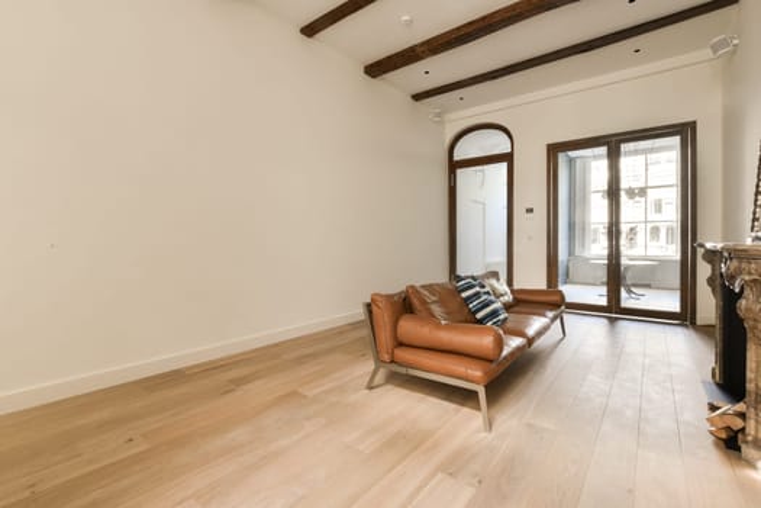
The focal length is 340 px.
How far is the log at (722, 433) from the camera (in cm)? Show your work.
Opposite edges: (708, 431), (737, 431)
Real size ≈ 15.3 cm
Apparent size = 737 − 708 = 29 px
Distance = focal length × real size / apparent size = 340 × 15.3 / 29 = 179.4 cm
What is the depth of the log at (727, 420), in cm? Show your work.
Opposite edges: (706, 420), (744, 422)
Real size ≈ 20.4 cm
Apparent size = √((744 − 706)² + (422 − 420)²) = 38 px
Distance = focal length × real size / apparent size = 340 × 20.4 / 38 = 182.5 cm
